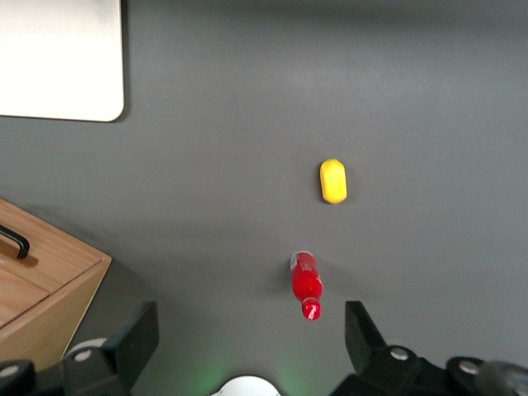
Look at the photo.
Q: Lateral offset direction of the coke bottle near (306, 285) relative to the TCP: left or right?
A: right
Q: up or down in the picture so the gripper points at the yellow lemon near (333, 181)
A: up
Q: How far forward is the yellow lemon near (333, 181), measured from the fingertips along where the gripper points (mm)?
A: 428
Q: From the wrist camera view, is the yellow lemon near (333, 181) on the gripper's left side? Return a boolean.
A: false
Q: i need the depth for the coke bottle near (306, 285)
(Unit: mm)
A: 523
